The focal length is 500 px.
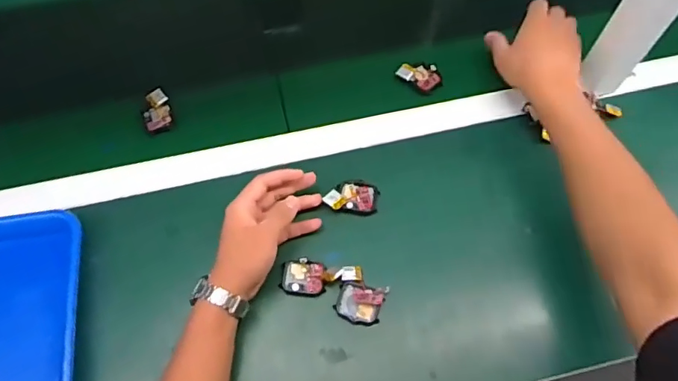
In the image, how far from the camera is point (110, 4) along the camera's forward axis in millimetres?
719

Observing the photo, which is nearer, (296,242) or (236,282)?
(236,282)

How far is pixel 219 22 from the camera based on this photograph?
0.79 metres

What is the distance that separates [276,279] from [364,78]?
0.929 ft

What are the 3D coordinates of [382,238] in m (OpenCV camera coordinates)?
(0.048, 0.053, 0.549)

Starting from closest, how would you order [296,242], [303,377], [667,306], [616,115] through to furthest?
[667,306] → [303,377] → [296,242] → [616,115]

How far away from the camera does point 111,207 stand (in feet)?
1.86

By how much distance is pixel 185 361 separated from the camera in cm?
44.1

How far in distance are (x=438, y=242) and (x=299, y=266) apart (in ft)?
0.50

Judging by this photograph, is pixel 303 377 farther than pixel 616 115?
No

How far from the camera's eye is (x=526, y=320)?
521 millimetres

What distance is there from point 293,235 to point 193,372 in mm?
166

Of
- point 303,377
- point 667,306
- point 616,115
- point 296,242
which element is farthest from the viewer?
point 616,115

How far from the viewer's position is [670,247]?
410 millimetres

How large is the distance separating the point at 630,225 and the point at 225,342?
373 millimetres

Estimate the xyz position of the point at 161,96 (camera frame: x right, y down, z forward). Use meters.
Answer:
(-0.218, -0.115, 0.617)

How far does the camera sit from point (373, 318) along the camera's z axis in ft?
1.67

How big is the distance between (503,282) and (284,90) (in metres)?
0.35

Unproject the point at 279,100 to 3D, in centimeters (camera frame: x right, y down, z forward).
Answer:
(-7.5, -11.4, 63.6)

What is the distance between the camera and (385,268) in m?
0.54

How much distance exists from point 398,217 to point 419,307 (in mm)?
100

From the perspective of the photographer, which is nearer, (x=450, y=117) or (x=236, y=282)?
(x=236, y=282)

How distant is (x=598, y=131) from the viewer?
0.49m
